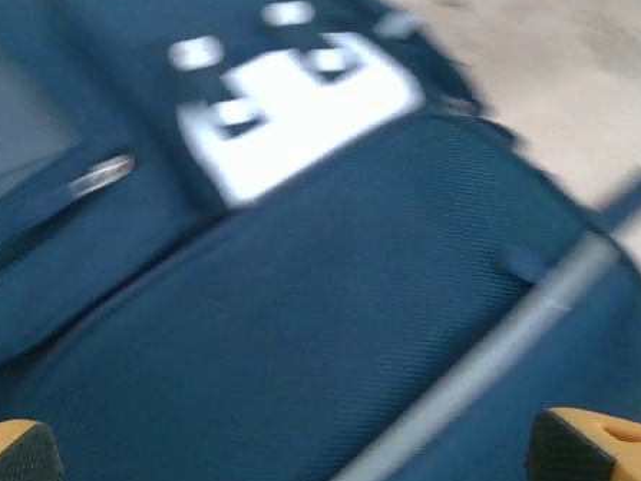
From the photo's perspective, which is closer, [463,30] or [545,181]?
[545,181]

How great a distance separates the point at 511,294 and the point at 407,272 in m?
0.04

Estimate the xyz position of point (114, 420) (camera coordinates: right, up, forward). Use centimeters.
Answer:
(-6.9, -6.0, 18.2)

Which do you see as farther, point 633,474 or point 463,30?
point 463,30

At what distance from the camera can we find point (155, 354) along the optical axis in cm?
19.3

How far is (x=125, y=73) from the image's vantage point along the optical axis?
0.843 feet

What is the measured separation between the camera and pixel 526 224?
25.6cm

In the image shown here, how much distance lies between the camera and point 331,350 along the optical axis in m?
0.20

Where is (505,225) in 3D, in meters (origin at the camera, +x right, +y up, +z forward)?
(0.081, 0.007, 0.252)

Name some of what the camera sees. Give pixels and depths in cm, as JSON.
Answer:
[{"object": "blue fabric", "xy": [303, 325], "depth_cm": 20.7}]

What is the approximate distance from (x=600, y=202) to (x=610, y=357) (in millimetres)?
211

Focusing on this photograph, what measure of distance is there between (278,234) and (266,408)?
0.07 metres

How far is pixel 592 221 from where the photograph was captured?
0.27 m

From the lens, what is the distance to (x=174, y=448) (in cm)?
18.2

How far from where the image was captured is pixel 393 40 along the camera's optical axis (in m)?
0.30

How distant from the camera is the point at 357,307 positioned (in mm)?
214

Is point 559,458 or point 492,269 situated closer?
point 559,458

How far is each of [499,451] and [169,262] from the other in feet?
0.46
